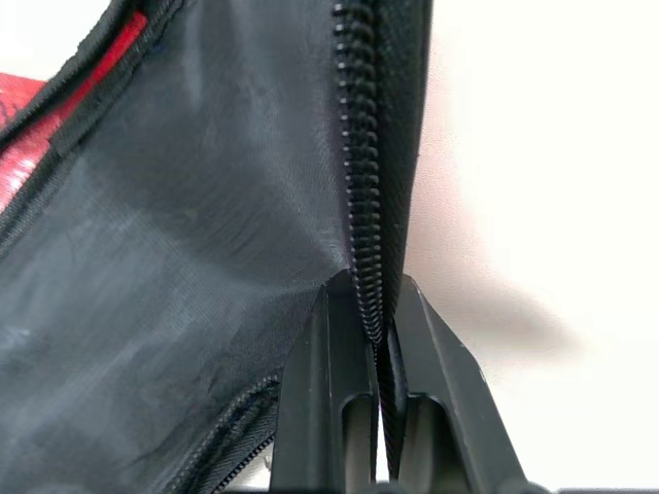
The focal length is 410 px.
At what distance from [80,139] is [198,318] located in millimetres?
71

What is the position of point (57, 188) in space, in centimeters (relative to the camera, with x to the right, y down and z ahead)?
(-8.8, -1.9, 13.2)

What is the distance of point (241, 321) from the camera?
11.5 centimetres

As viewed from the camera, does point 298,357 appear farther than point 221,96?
No

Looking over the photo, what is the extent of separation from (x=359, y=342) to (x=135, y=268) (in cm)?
8.8

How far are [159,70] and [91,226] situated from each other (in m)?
0.055

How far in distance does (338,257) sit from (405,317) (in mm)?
40

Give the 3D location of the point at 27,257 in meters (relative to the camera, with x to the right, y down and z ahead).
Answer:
(-0.100, 0.004, 0.135)

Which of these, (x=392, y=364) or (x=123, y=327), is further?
(x=123, y=327)

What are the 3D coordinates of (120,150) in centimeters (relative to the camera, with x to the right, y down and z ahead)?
(-6.5, -3.1, 13.0)

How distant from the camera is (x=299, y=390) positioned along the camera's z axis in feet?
0.197

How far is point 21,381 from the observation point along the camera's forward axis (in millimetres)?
137

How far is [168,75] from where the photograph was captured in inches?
5.08

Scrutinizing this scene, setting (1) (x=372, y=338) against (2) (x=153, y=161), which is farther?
(2) (x=153, y=161)

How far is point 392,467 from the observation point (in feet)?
0.223

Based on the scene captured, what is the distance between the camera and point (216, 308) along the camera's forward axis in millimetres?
118

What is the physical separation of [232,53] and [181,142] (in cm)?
3.2

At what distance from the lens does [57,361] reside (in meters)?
0.134

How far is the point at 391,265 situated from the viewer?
2.51 inches

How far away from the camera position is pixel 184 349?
12.0 centimetres

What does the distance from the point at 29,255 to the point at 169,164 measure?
5.9 cm
